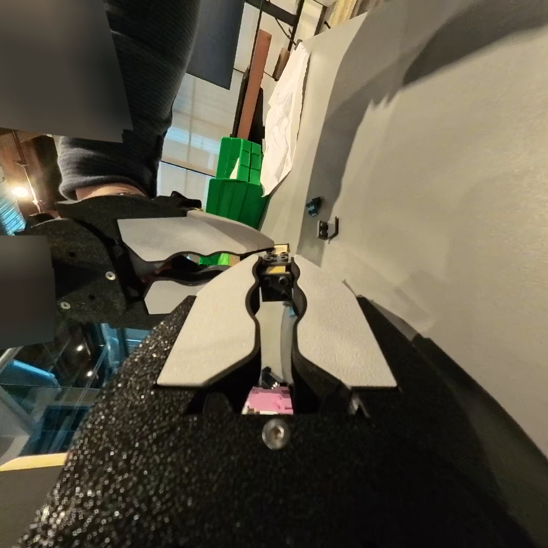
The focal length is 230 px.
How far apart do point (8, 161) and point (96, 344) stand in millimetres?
3296

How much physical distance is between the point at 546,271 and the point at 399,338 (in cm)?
4.6

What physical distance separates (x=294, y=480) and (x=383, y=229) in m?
0.132

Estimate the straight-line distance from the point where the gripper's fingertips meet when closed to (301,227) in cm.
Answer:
14.8

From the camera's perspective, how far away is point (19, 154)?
8.752ft

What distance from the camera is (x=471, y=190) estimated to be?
0.094 m

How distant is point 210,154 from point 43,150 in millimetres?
2201

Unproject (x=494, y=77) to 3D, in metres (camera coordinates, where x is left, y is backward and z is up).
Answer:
(-0.090, -0.094, 0.080)

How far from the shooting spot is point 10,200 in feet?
7.362

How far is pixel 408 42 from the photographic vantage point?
0.151 m

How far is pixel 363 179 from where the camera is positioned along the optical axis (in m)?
0.171

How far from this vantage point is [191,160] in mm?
3927

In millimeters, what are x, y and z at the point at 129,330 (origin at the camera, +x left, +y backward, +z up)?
(3007, -4773, -1170)

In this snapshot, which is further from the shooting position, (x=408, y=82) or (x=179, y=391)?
(x=408, y=82)

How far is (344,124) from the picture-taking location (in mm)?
218

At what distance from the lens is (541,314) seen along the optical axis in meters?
0.068

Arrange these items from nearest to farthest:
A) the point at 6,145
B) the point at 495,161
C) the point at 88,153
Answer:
the point at 495,161 < the point at 88,153 < the point at 6,145

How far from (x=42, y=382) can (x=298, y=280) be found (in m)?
4.372

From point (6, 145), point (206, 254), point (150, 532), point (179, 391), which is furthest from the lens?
point (6, 145)

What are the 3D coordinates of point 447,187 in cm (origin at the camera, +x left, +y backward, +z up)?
(-7.9, -10.5, 4.0)

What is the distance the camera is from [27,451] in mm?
2741

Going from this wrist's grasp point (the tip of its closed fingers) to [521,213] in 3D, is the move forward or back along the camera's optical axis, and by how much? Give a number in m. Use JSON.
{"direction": "back", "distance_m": 0.066}

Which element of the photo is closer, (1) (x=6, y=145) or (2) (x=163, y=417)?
(2) (x=163, y=417)

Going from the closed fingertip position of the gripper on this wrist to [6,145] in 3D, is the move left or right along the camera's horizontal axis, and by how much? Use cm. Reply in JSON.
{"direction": "left", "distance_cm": 294.4}

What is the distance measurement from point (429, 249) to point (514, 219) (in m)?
0.031

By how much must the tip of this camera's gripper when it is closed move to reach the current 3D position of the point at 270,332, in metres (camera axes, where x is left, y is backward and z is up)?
(0.005, -0.172, -0.089)

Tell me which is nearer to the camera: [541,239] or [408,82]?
[541,239]
